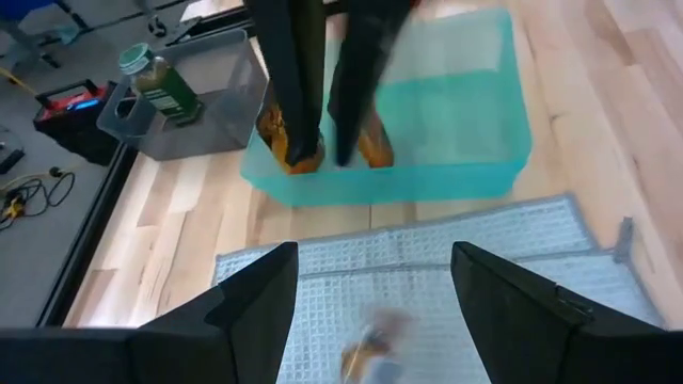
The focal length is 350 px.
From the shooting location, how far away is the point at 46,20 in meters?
3.23

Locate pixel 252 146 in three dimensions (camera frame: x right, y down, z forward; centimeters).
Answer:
(-9.0, -4.8, 33.9)

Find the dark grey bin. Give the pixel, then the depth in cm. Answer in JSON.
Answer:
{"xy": [231, 117], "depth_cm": 40.5}

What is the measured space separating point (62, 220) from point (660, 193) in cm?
244.0

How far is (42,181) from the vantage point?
7.041 feet

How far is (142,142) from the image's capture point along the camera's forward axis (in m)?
0.45

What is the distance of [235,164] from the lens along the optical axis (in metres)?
0.44

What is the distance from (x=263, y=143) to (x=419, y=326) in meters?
0.21

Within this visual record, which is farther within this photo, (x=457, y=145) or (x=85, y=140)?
(x=85, y=140)

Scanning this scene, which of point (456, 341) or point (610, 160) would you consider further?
point (610, 160)

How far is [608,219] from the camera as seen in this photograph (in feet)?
0.89

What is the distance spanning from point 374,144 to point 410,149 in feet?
0.19

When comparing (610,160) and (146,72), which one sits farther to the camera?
(146,72)

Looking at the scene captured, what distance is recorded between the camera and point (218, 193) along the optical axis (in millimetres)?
420

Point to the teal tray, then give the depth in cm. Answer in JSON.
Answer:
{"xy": [469, 175], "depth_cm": 27.8}

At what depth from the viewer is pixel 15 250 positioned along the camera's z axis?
1.89 meters

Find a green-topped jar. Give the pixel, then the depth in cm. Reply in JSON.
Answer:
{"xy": [160, 88], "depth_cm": 44.9}

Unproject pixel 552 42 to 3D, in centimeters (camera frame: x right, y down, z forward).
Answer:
(22.9, -16.9, 37.8)

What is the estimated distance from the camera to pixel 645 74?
325 millimetres

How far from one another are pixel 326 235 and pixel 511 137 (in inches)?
8.10
